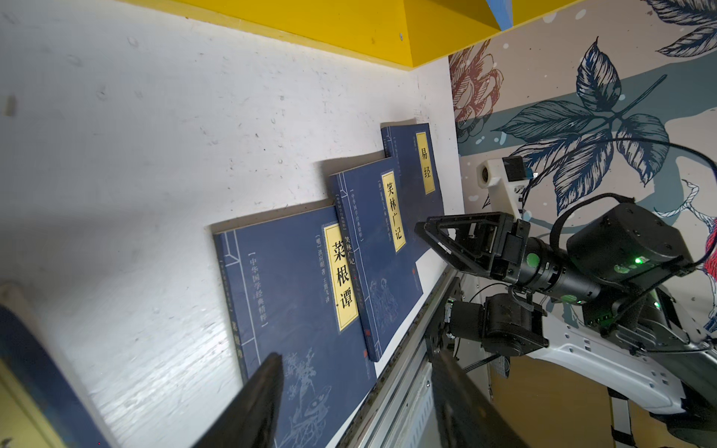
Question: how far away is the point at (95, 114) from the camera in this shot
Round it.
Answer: Somewhere near 5 inches.

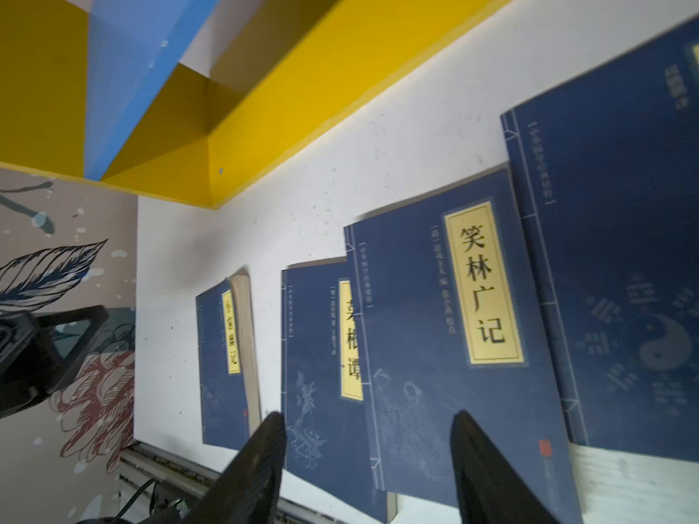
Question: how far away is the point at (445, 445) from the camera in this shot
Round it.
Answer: Somewhere near 7 inches.

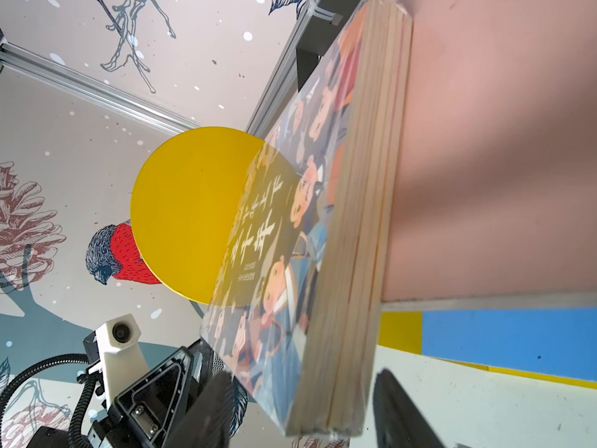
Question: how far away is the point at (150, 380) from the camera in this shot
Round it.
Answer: Somewhere near 11 inches.

